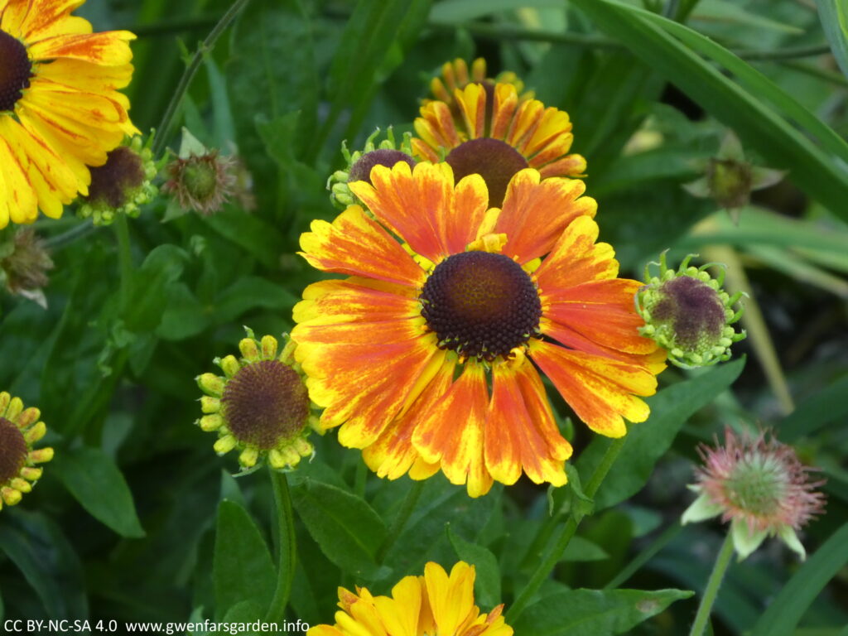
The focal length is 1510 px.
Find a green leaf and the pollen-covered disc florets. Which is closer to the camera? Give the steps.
Green leaf: pixel (655, 432), depth ≈ 31.7 cm
Pollen-covered disc florets: pixel (258, 404), depth ≈ 25.3 cm
Depths: 25.3 < 31.7
Closer: pollen-covered disc florets
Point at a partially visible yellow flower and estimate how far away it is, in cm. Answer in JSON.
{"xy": [497, 137], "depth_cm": 32.2}
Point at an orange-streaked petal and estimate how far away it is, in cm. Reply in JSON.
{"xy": [367, 383], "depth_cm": 25.8}
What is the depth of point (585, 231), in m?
0.270
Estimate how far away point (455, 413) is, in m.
0.262
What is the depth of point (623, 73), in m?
0.395
